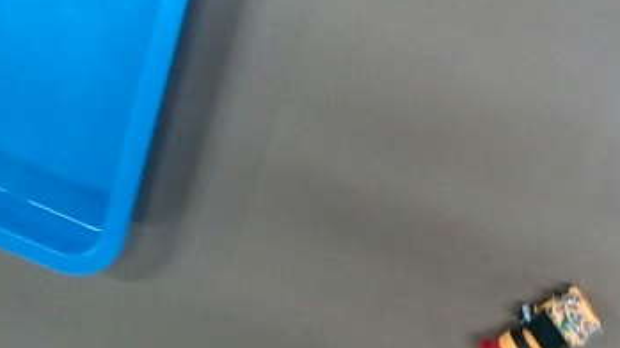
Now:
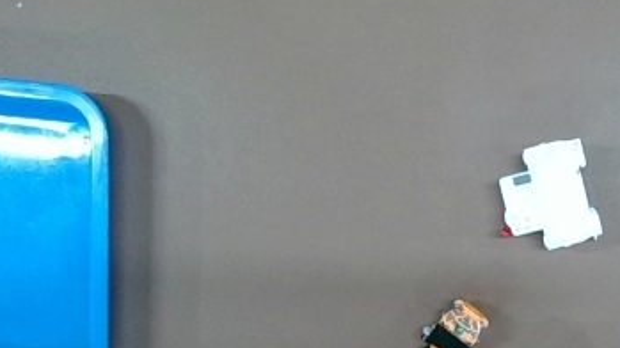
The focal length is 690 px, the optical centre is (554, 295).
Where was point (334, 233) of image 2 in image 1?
[451, 156]
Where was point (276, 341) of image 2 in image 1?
[339, 257]
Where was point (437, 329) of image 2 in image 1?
[541, 316]
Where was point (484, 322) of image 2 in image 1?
[596, 324]
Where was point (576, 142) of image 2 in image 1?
out of view
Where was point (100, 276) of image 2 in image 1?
[149, 115]
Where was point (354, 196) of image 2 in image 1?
[491, 119]
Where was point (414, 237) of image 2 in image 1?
[546, 193]
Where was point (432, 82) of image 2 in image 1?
out of view
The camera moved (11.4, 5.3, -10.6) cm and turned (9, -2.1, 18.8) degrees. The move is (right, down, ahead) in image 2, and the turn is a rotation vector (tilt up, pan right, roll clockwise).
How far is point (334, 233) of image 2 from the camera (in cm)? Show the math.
Match in image 1: (451, 156)
Lens distortion: small
With the camera's turn undone = (451, 156) rotated by (-9, 2.1, -18.8) degrees = (457, 300)
Shift in x = 457 - 334 = 123 px
Pixels from centre = 457 - 554 = -97 px
Depth = (focal length · move right - pixels from centre · move ahead) / shift = (690 · 11.4 - (-97) · (-10.6)) / 123 = (7866 - 1028.2) / 123 = 6837.8 / 123 = 55.6 cm
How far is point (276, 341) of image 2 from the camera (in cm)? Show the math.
Match in image 1: (339, 257)
Lens distortion: small
With the camera's turn undone = (339, 257) rotated by (-9, 2.1, -18.8) degrees = (381, 431)
Shift in x = 381 - 276 = 105 px
Pixels from centre = 381 - 554 = -173 px
Depth = (focal length · move right - pixels from centre · move ahead) / shift = (690 · 11.4 - (-173) · (-10.6)) / 105 = (7866 - 1833.8) / 105 = 6032.2 / 105 = 57.4 cm
